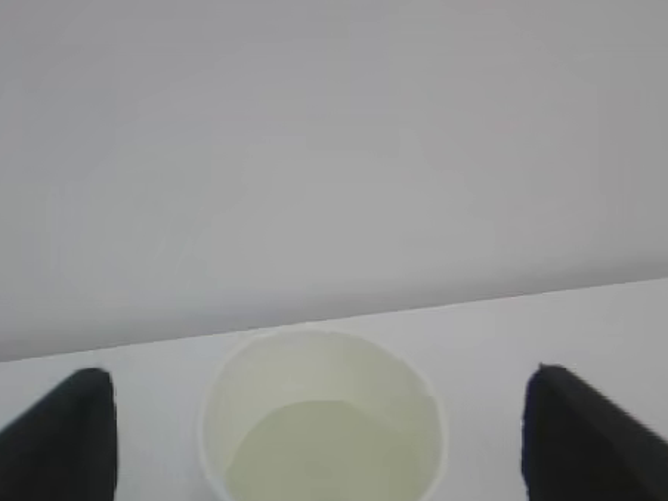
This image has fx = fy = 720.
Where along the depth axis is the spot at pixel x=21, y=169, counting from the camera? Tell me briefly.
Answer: Somewhere near 372 mm.
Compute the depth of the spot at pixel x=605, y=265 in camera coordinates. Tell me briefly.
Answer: Looks like 490 mm.
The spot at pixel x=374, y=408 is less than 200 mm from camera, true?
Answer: Nope.
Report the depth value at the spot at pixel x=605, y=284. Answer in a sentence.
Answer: I'd estimate 500 mm.
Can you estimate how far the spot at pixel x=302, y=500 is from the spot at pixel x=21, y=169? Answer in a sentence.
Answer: The distance is about 217 mm.
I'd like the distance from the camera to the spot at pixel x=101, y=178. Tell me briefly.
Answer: Somewhere near 383 mm.
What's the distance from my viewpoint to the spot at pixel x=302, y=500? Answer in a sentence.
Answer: The depth is 328 mm.
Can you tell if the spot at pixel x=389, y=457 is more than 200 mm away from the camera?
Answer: Yep.
